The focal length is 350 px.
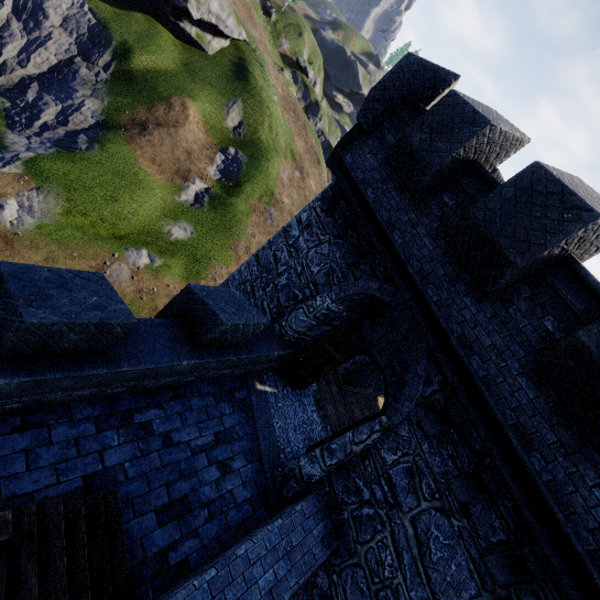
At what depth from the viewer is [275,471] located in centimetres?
805

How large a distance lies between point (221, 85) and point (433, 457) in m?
42.4

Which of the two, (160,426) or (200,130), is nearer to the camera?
(160,426)

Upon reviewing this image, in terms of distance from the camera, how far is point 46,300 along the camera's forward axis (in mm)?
4440

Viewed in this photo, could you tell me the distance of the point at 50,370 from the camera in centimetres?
485

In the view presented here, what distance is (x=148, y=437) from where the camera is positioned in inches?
254

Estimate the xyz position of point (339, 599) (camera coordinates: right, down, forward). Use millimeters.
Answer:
(716, 5315, 6614)

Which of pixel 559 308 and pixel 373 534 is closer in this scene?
pixel 559 308

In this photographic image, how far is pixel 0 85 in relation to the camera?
27468 mm

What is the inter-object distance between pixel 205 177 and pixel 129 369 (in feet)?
101

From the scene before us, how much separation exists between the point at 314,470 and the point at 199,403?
2.75 m

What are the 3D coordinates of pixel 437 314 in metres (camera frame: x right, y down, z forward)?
(2.44, 0.23, 6.21)

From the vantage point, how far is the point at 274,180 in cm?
3822

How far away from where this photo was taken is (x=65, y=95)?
28.9 metres

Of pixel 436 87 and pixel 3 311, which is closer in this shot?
pixel 3 311

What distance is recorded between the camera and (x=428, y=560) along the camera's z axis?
19.1 ft

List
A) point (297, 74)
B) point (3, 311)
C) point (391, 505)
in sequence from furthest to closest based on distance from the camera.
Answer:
point (297, 74) → point (391, 505) → point (3, 311)

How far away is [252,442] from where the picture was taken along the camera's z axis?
8.13 meters

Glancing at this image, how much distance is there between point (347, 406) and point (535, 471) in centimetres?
727

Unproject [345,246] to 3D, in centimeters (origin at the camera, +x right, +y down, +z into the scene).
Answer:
(115, -139, 880)

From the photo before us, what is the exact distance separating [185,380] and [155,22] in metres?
43.2

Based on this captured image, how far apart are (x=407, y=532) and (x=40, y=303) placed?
21.5 ft

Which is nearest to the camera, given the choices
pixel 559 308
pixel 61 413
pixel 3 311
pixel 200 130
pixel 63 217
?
pixel 3 311
